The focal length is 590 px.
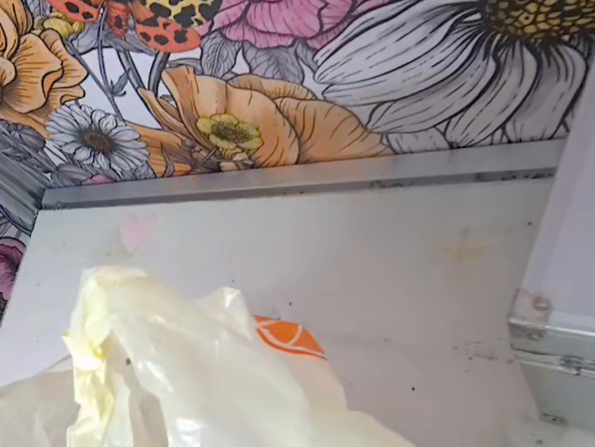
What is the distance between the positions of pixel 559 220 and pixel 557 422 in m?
0.17

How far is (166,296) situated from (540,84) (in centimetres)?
39.8

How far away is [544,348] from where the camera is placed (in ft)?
1.04

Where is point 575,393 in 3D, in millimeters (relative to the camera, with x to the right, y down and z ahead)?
(140, 88, 364)

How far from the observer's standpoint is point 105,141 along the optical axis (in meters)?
0.68

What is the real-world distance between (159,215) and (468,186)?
0.988ft

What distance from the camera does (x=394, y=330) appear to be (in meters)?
0.50

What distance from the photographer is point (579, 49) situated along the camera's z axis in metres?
0.47

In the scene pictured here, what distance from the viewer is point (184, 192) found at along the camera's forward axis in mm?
674

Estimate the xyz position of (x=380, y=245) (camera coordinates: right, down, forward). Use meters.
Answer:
(0.061, 0.022, 0.541)

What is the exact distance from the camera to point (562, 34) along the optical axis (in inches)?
18.18

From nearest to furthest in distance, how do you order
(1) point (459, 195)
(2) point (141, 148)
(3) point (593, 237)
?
(3) point (593, 237), (1) point (459, 195), (2) point (141, 148)

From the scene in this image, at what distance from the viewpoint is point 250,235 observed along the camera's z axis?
0.60m

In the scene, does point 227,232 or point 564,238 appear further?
point 227,232

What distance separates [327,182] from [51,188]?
0.42 metres

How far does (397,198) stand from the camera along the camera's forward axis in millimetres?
556

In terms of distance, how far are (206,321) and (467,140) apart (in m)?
0.44

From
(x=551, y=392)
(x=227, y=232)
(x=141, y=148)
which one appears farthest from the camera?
(x=141, y=148)

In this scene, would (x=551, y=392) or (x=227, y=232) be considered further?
(x=227, y=232)

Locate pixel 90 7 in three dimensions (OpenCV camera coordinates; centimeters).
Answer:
(-17.0, -16.3, 49.8)

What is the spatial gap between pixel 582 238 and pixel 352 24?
0.746 ft

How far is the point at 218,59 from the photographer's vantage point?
0.53 m

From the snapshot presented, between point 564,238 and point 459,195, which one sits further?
point 459,195
